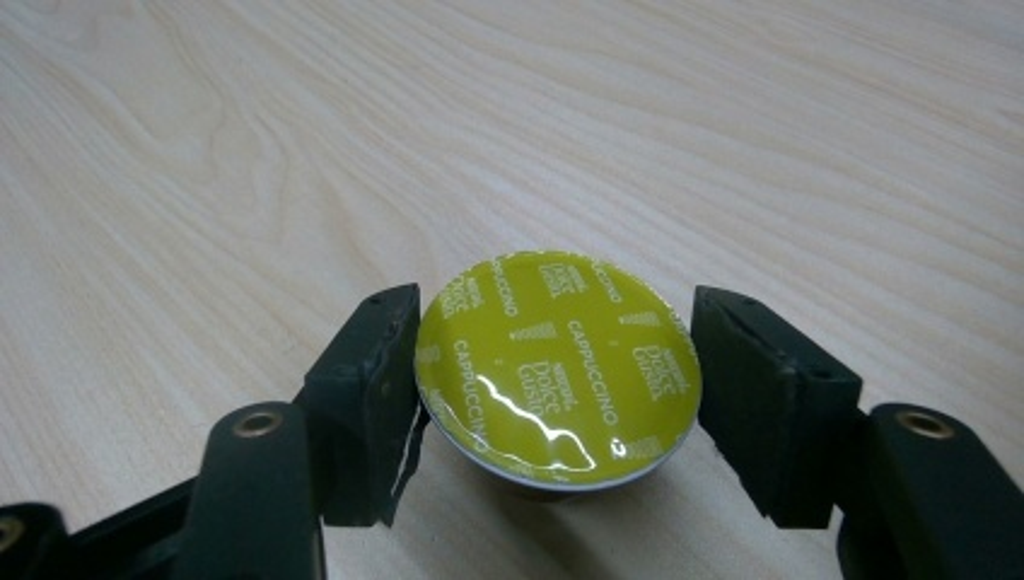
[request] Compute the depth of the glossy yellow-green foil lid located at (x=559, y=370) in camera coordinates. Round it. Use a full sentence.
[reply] Relative to the camera, the glossy yellow-green foil lid located at (x=559, y=370) sits at a depth of 3 inches.
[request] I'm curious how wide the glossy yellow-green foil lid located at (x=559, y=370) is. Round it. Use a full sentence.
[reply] Side to side, the width of the glossy yellow-green foil lid located at (x=559, y=370) is about 2 inches.
